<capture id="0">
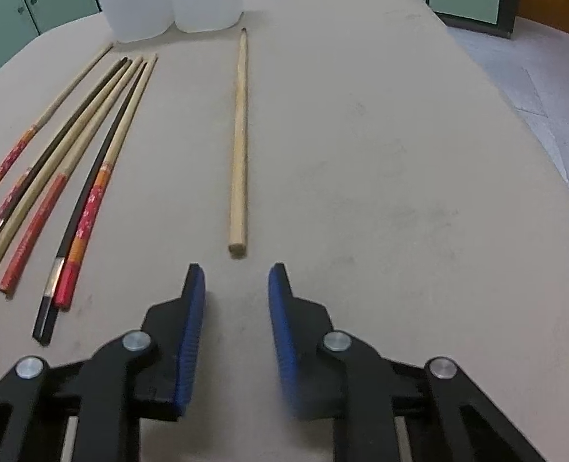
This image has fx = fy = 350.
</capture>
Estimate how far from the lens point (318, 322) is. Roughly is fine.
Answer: Roughly 10cm.
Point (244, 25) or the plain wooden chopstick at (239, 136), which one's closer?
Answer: Should be the plain wooden chopstick at (239, 136).
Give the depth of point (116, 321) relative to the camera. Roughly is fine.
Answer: I'd say 13cm.
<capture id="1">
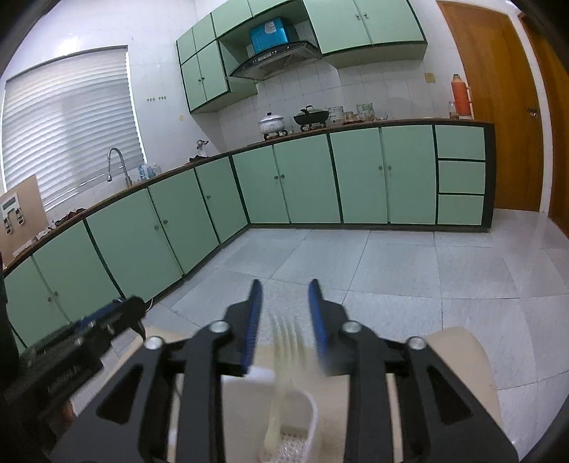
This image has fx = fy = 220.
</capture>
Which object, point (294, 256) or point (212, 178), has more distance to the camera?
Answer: Point (212, 178), it's more distant.
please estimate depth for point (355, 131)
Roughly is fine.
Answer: Its depth is about 128cm.
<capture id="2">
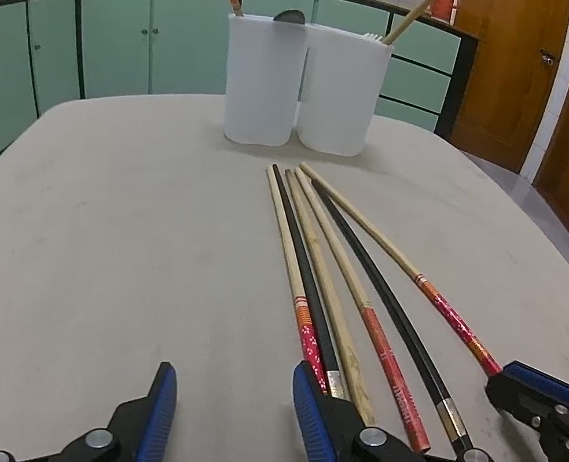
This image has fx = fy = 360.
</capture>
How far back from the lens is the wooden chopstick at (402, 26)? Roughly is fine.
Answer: I'd estimate 27cm.
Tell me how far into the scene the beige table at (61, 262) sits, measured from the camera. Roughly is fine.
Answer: That's 17cm.
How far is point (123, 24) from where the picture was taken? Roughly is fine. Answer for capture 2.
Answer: That's 156cm.
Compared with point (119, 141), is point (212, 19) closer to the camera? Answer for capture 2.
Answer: No.
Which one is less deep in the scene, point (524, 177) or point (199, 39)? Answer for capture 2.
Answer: It looks like point (199, 39) is nearer.
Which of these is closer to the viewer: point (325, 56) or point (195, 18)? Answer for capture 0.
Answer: That would be point (325, 56).
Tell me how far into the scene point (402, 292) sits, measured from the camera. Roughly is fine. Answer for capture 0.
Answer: 13cm.
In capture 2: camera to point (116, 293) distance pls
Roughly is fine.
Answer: Looks like 16cm.
